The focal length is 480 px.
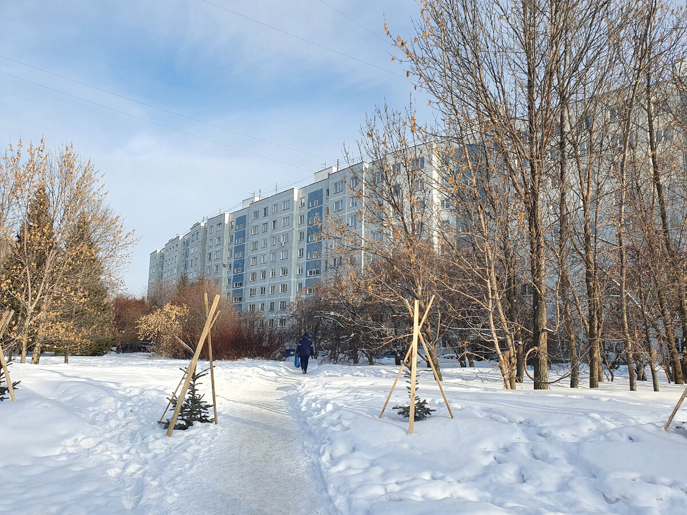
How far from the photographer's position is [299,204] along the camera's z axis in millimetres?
61312

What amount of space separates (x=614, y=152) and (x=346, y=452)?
11.3m

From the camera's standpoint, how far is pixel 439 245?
14.7 meters

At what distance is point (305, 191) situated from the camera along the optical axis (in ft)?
200

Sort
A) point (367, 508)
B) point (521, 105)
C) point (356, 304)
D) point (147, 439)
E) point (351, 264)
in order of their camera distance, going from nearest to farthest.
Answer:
point (367, 508) → point (147, 439) → point (521, 105) → point (356, 304) → point (351, 264)

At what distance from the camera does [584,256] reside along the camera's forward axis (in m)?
12.6

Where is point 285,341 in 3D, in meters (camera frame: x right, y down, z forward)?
(-3.92, 5.66, 32.22)

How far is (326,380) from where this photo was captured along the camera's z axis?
15125 mm

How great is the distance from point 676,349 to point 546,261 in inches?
181

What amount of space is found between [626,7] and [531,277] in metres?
6.94

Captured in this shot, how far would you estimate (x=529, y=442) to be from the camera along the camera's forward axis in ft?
19.5

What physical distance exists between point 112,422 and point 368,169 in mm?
11673

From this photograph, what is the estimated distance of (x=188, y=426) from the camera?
26.4 ft

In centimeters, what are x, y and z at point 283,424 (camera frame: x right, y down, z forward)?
(-111, 307, 878)

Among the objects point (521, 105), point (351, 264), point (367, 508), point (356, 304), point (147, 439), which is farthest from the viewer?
point (351, 264)

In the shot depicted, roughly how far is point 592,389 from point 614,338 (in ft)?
6.95

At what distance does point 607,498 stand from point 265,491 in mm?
3439

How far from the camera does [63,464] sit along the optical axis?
239 inches

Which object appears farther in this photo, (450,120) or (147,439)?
(450,120)

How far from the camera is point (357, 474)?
215 inches

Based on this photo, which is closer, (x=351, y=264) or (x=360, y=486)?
(x=360, y=486)

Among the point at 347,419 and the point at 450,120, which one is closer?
the point at 347,419

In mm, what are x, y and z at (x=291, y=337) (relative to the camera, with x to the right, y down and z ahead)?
(-3760, 5732, 34250)
